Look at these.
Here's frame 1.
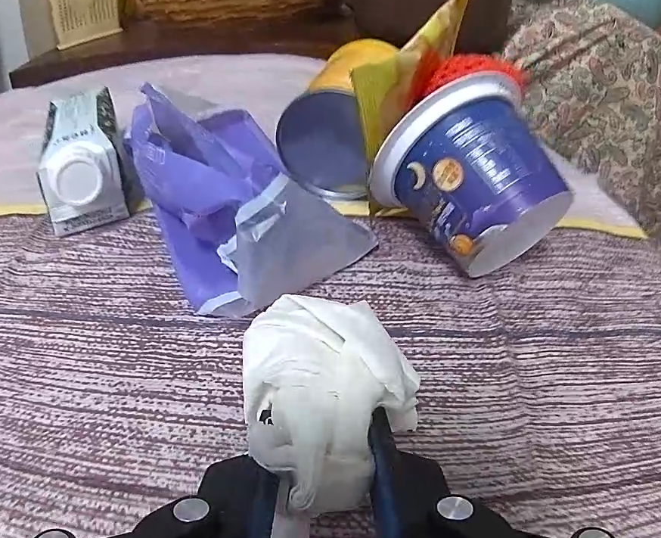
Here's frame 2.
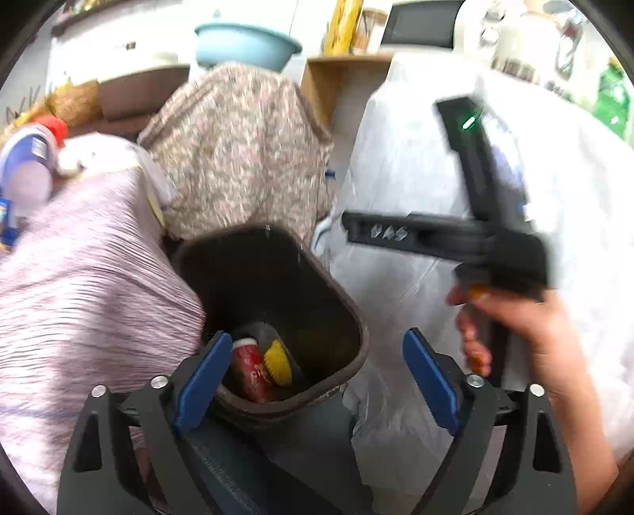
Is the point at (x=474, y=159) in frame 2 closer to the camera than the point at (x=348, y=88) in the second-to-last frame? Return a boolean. true
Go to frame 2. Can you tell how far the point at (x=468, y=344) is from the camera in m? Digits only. 0.141
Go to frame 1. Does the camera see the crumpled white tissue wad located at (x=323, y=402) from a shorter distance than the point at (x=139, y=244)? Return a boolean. true
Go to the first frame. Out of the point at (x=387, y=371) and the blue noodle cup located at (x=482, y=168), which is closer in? point at (x=387, y=371)
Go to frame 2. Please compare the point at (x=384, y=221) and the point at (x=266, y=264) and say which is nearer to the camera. point at (x=384, y=221)
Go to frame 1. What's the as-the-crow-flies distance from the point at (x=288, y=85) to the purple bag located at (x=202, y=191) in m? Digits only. 0.268
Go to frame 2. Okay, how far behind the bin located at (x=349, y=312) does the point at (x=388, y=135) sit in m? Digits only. 0.050
